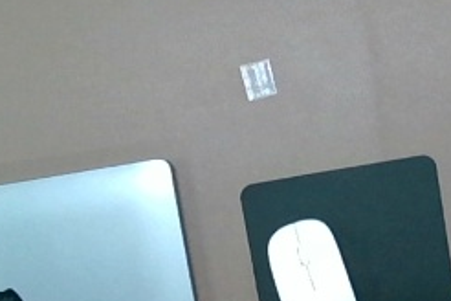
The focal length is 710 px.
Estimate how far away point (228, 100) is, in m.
0.581
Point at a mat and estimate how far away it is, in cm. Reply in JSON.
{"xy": [404, 292], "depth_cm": 59.6}
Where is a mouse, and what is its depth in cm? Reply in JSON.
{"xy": [316, 285], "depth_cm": 58.8}
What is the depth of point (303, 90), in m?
0.580
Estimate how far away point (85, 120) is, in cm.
58.2
